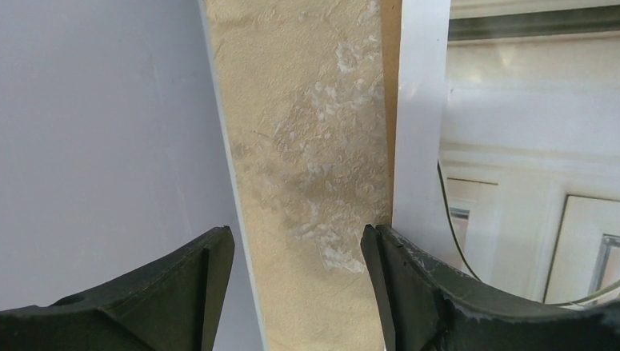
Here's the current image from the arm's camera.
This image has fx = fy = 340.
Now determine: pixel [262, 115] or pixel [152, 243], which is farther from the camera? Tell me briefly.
Probably pixel [152, 243].
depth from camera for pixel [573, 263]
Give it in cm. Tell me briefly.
11.1 cm from the camera.
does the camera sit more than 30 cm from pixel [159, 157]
No
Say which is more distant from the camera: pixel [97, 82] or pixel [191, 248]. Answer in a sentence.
That's pixel [97, 82].
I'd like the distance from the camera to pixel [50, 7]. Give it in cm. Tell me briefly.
Around 15.3 cm.
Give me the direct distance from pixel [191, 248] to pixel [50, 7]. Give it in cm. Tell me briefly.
Approximately 13.0 cm.
